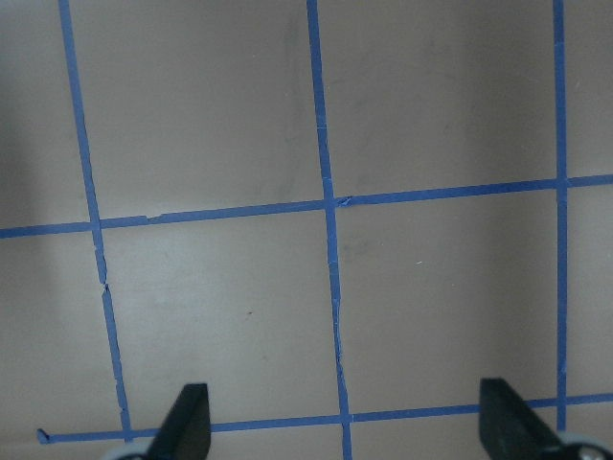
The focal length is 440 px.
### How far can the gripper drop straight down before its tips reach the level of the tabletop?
30.5 cm

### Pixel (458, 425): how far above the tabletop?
0.0 cm

